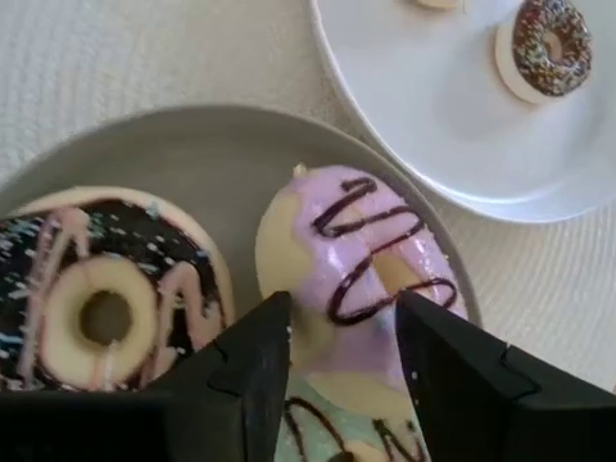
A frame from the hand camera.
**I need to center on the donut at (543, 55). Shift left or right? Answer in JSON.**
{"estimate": "right"}

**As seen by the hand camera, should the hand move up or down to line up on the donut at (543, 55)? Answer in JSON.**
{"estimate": "up"}

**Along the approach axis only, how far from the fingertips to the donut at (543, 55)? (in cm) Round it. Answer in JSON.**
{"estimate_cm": 11}

